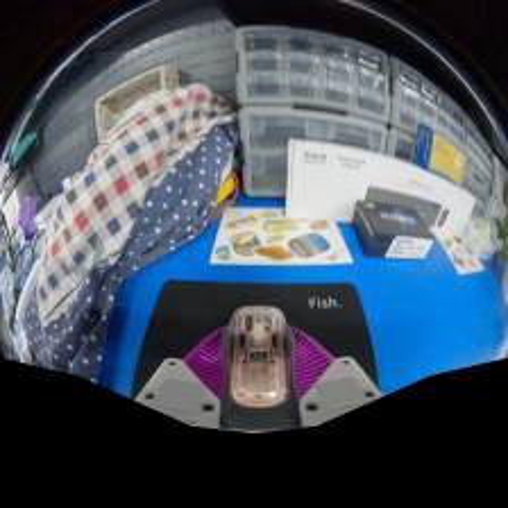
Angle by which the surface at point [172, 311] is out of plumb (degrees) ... 89°
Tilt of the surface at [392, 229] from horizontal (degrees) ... 5°
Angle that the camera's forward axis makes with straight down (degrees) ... 46°
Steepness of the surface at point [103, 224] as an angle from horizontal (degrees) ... 83°
